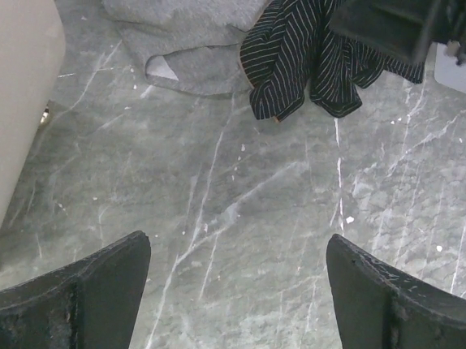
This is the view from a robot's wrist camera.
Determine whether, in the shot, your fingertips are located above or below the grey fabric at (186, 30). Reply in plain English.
In the shot, the fingertips are below the grey fabric at (186, 30).
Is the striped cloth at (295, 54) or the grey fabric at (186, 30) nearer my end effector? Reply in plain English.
Closest is the striped cloth.
